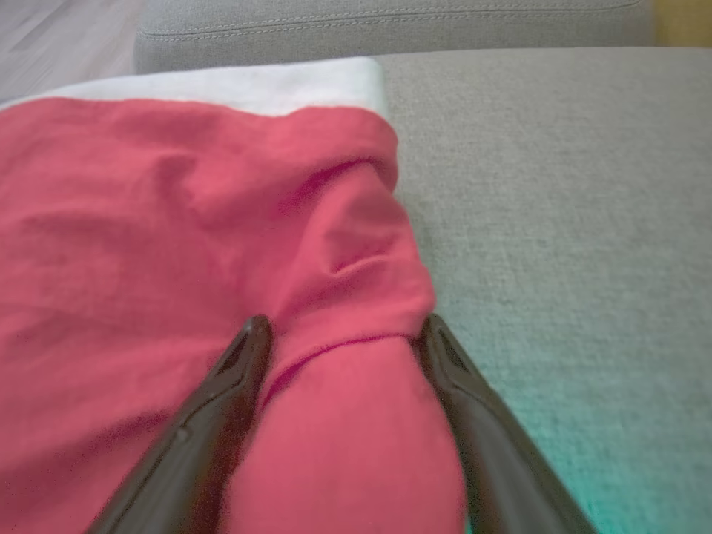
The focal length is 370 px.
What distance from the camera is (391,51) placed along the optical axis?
1.187ft

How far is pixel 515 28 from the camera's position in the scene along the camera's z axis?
1.149 ft

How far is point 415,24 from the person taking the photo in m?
0.353

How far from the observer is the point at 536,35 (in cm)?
35.2

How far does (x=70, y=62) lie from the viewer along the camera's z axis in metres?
1.109

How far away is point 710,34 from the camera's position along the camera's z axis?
0.356 m

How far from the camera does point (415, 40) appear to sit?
1.172 feet

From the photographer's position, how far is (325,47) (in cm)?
36.3
